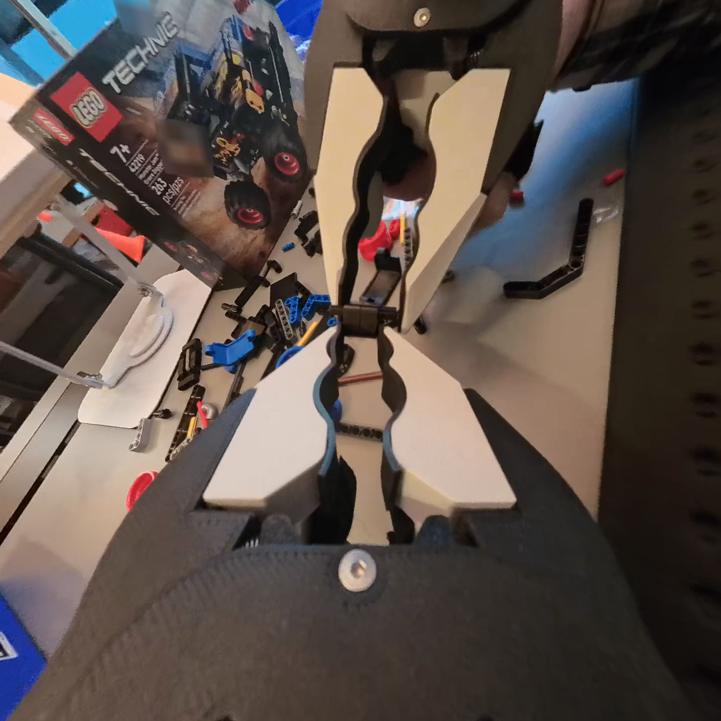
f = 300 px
> What distance separates the point at column 360, row 19 from the camera in centimetres?
11.5 centimeters.
> Which sits further from the lens, the point at column 567, row 454 or the point at column 172, row 657?
The point at column 567, row 454.
> If you measured from the camera, would the point at column 28, row 349 or the point at column 662, row 714 be closer?
The point at column 662, row 714.
